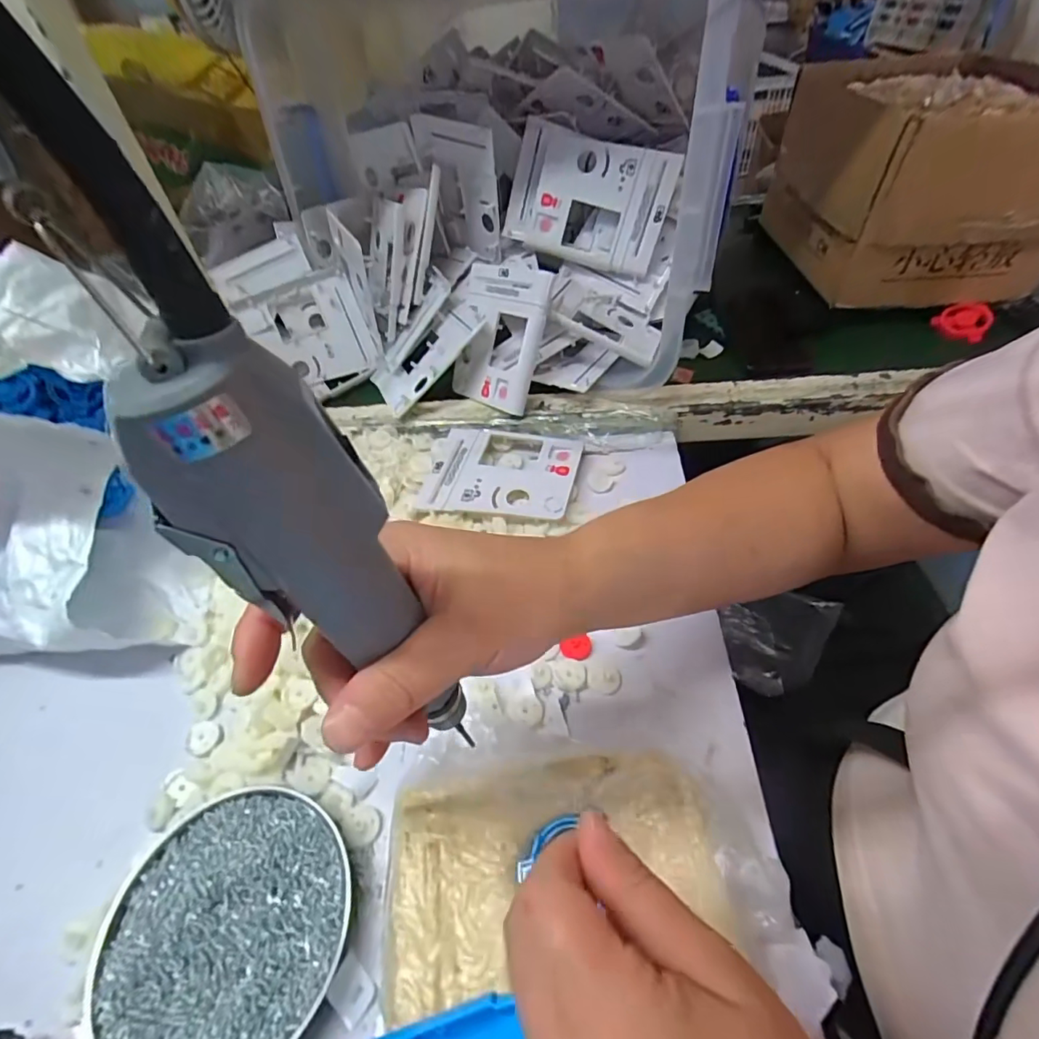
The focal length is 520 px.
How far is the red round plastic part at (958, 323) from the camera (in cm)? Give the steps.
Opposite edges: (930, 320), (993, 323)
Physical span ≈ 7.2 cm
Span in the image = √((993 - 930)² + (323 - 320)²) = 63 px
Distance from the camera = focal length × physical span / span in the image = 520 × 7.2 / 63 = 59.4 cm
